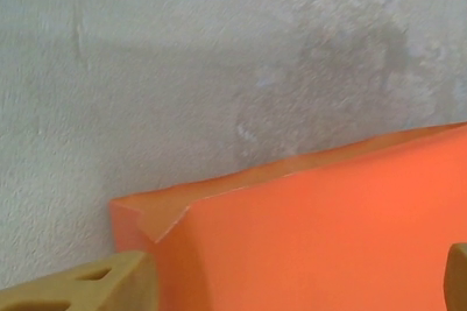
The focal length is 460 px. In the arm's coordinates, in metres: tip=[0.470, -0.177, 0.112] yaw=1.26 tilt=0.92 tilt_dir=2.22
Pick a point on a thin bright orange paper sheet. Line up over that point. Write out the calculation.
Thin bright orange paper sheet: pixel (302, 266)
Where the gripper would land: (237, 257)
Error right in the picture ≈ 0.019 m
Error up in the picture ≈ -0.003 m
Picture right, in the arm's axes = (cos(yaw), sin(yaw)) = (cos(1.26), sin(1.26)) = (0.306, 0.952)
Picture up, in the arm's axes = (-sin(yaw), cos(yaw)) = (-0.952, 0.306)
Move = error right × picture right + error up × picture up = 0.019 × (0.306, 0.952) + (-0.003) × (-0.952, 0.306) = (0.009, 0.017) m
New position = tip + move = (0.470, -0.177) + (0.009, 0.017) = (0.479, -0.160) m
Distance to move = √(0.009² + 0.017²) = 0.019 m
Already lined up (within 0.02 m)? 0.019 < 0.02, so yes
